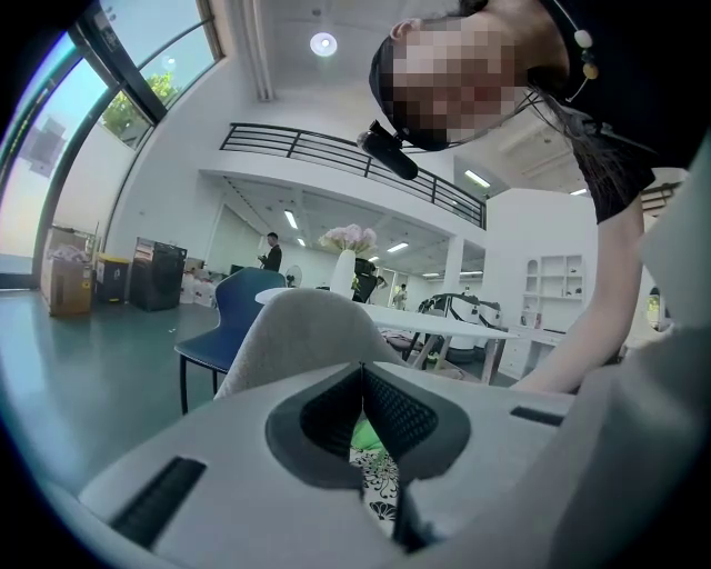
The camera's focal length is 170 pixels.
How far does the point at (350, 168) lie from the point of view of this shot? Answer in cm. About 271.0 cm from the camera.
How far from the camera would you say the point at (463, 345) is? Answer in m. That's 2.151 m.
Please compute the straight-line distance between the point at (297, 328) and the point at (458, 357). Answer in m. It's about 2.541 m.
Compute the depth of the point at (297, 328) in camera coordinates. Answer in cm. Around 31.5 cm.
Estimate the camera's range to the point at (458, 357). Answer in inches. About 81.6 in.
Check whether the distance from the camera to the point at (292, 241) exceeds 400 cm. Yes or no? yes
